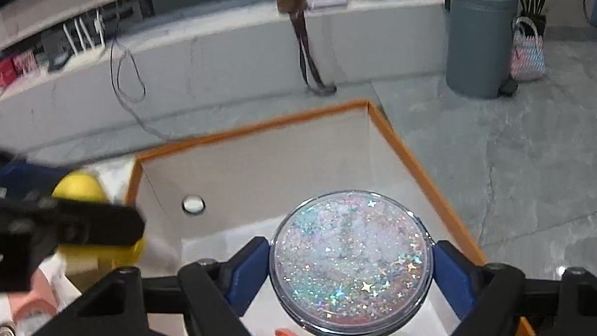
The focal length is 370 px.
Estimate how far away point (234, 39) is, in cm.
123.0
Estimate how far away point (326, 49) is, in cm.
132.3
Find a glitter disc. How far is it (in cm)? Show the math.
Position in the image: (351, 265)
Edges: (269, 264), (433, 264)
Span in the image = 433 − 269 = 164 px
Physical span ≈ 5.9 cm
Distance from the camera = focal length × physical span / span in the image = 370 × 5.9 / 164 = 13.3 cm
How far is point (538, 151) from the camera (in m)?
1.043
